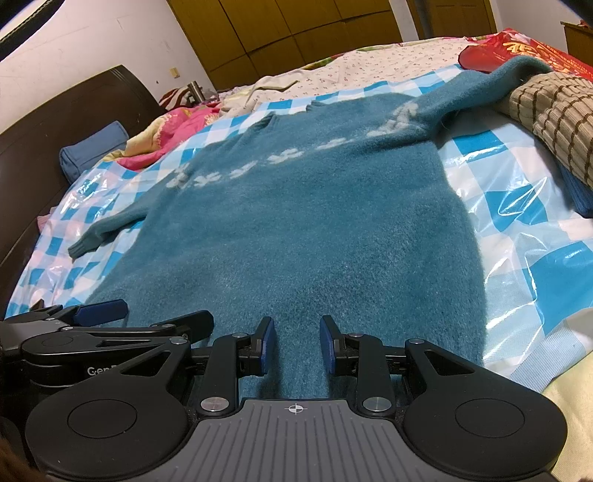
**I need to know: is the point at (280, 239) nearer the camera than the point at (186, 80) is? (Y/N)**
Y.

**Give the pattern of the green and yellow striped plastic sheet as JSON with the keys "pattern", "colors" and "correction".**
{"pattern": "checked", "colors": ["blue", "white"], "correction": "The plastic sheet is blue and white checked, not green and yellow striped."}

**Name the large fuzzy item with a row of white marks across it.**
It is a long-sleeved knit top, like a sweater.

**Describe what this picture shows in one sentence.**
A teal long-sleeved top lies spread out on a blue and white checked plastic sheet on a bed, with other fabrics around it and a black and grey two-fingered gripper in the foreground.

**Looking at this photo, is the hem located at (297, 375) farther from the camera than the point at (346, 247)? (Y/N)**
N.

